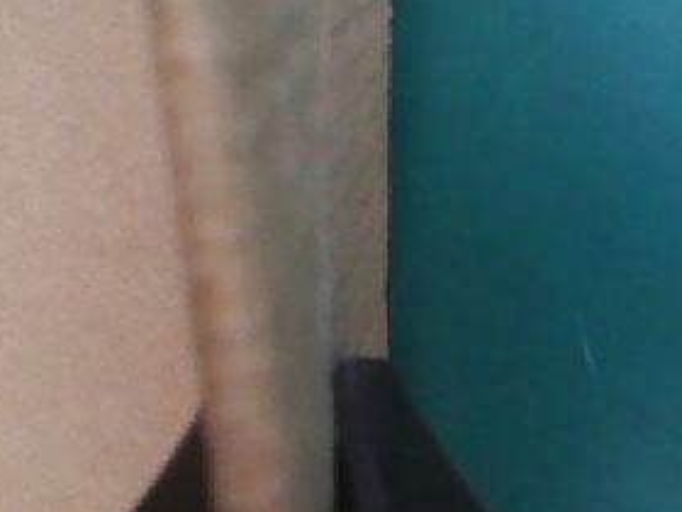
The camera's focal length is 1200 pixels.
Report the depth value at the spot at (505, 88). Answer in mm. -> 162 millimetres
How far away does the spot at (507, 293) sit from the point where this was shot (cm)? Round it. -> 17 centimetres
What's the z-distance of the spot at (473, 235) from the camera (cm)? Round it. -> 17 centimetres
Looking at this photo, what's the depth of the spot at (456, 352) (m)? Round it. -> 0.17 metres
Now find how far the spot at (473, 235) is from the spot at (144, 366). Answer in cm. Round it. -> 5 centimetres
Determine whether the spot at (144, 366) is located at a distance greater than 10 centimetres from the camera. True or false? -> true
